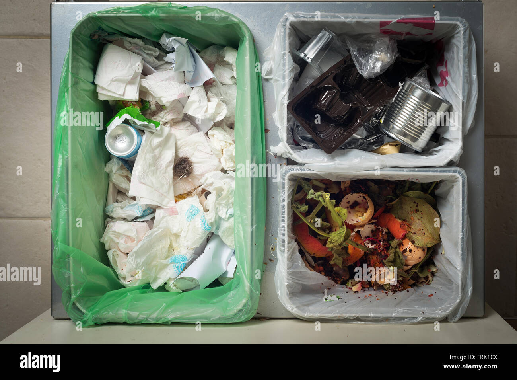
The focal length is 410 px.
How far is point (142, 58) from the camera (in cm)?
63.5
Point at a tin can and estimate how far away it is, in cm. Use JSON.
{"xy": [414, 115], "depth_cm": 56.1}
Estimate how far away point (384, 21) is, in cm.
54.9
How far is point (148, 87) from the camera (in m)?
0.630
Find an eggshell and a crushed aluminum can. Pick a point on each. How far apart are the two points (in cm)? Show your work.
Eggshell: pixel (358, 208), depth ≈ 61.2 cm
Crushed aluminum can: pixel (123, 141), depth ≈ 62.6 cm
Offset in the image plane ≈ 36.6 cm
Depth offset = 62.6 - 61.2 = 1.4 cm
Total distance = sqrt(offset in the image plane^2 + depth offset^2) = sqrt(36.6^2 + 1.4^2) = 36.6 cm
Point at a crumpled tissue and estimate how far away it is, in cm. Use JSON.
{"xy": [168, 245], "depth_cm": 63.5}
